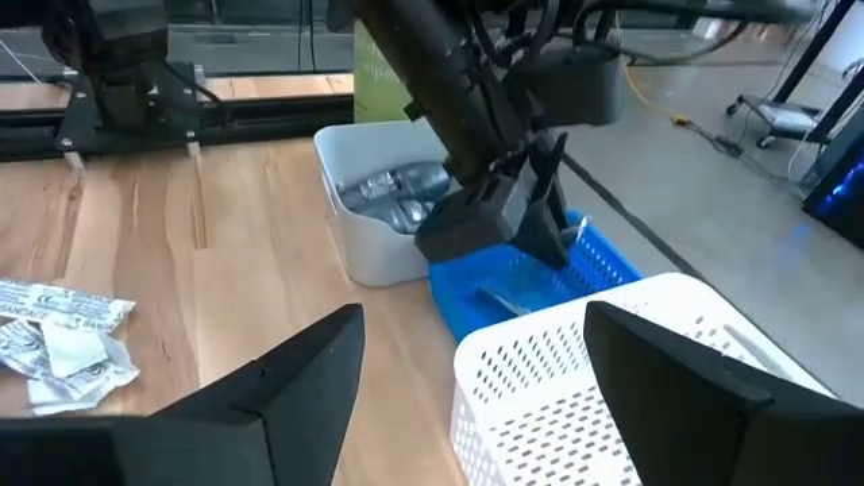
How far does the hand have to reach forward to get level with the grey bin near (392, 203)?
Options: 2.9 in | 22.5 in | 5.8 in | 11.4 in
11.4 in
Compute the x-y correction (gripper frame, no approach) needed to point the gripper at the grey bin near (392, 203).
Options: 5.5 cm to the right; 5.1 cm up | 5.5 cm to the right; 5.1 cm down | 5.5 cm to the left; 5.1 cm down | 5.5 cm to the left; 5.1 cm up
5.5 cm to the left; 5.1 cm down
